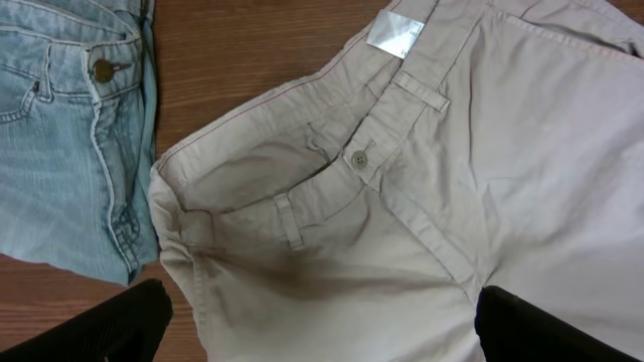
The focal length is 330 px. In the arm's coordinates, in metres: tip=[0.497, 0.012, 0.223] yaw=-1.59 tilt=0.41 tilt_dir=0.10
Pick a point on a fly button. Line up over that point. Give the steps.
Fly button: pixel (358, 159)
Where the gripper would land: (334, 205)
Offset right in the picture ~ 0.023 m
Offset up in the picture ~ 0.045 m
Picture right, in the arm's axes = (cos(yaw), sin(yaw)) = (cos(-1.59), sin(-1.59)) = (-0.019, -1.000)
Picture up, in the arm's axes = (-sin(yaw), cos(yaw)) = (1.000, -0.019)
Move = offset right * picture right + offset up * picture up = 0.023 * (-0.019, -1.000) + 0.045 * (1.000, -0.019) = (0.045, -0.024) m
Goal = tip + move = (0.497, 0.012) + (0.045, -0.024) = (0.542, -0.012) m
Distance to move = sqrt(0.045**2 + (-0.024)**2) = 0.051 m
Lined up before the move (within 0.02 m)? 0.051 >= 0.02, so no
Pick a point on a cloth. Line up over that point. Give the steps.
Cloth: pixel (76, 119)
Where the gripper would land: (334, 205)
Offset right in the picture ~ -0.207 m
Offset up in the picture ~ 0.075 m
Picture right, in the arm's axes = (cos(yaw), sin(yaw)) = (cos(-1.59), sin(-1.59)) = (-0.019, -1.000)
Picture up, in the arm's axes = (-sin(yaw), cos(yaw)) = (1.000, -0.019)
Move = offset right * picture right + offset up * picture up = -0.207 * (-0.019, -1.000) + 0.075 * (1.000, -0.019) = (0.079, 0.206) m
Goal = tip + move = (0.497, 0.012) + (0.079, 0.206) = (0.576, 0.218) m
Distance to move = sqrt(0.079**2 + 0.206**2) = 0.221 m
Lined up before the move (within 0.02 m)? 0.221 >= 0.02, so no
